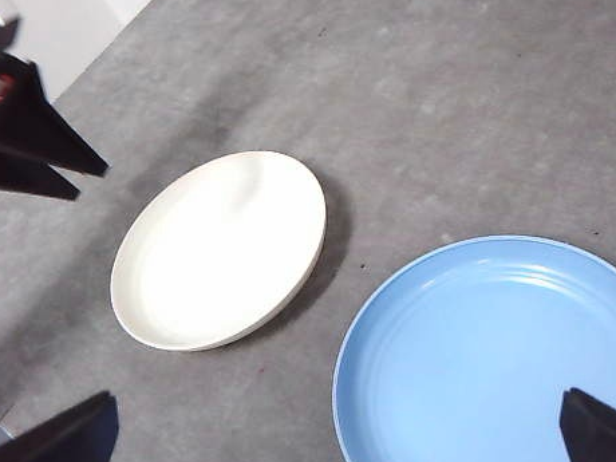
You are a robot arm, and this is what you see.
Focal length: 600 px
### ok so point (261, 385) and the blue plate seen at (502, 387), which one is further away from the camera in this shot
point (261, 385)

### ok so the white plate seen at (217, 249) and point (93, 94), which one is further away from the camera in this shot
point (93, 94)

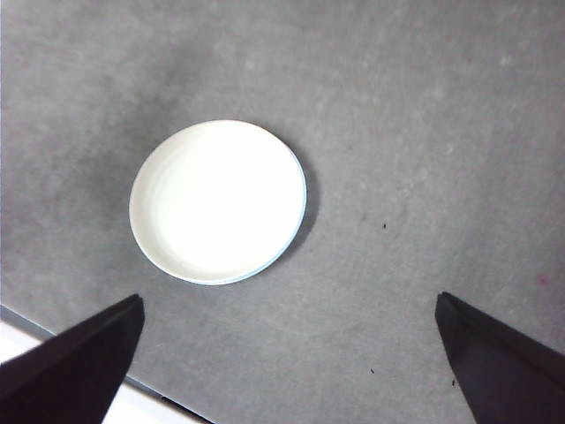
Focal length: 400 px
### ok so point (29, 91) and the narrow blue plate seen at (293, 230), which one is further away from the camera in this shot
point (29, 91)

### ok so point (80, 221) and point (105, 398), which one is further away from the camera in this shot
point (80, 221)

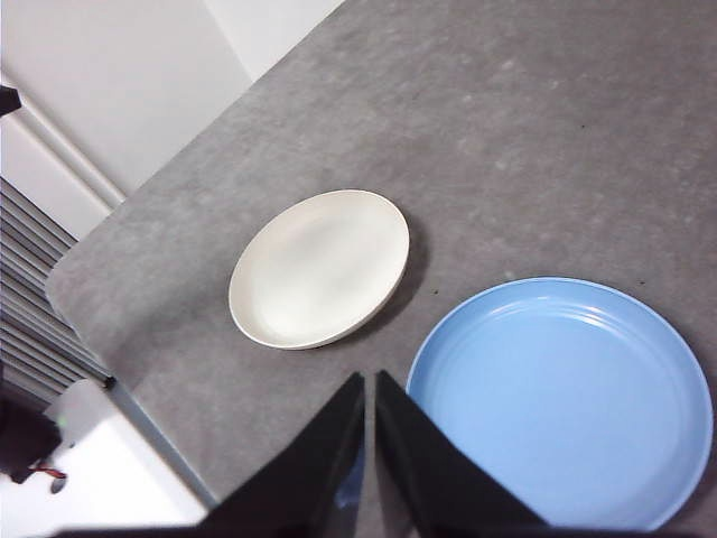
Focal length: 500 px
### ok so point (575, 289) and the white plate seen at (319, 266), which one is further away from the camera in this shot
the white plate seen at (319, 266)

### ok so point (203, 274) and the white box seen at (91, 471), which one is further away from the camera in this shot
point (203, 274)

